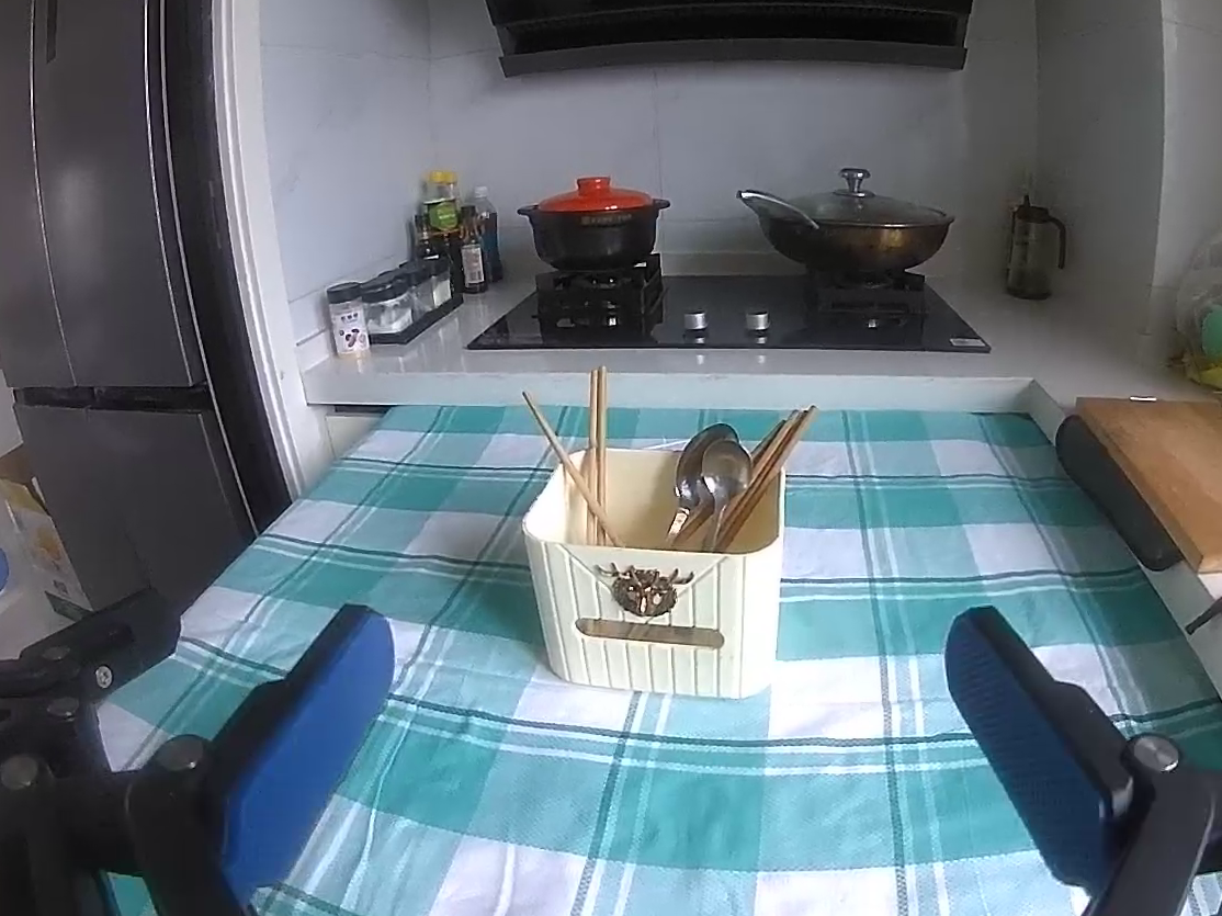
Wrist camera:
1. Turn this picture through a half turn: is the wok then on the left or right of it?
Left.
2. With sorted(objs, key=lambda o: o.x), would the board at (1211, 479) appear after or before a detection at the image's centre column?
After.
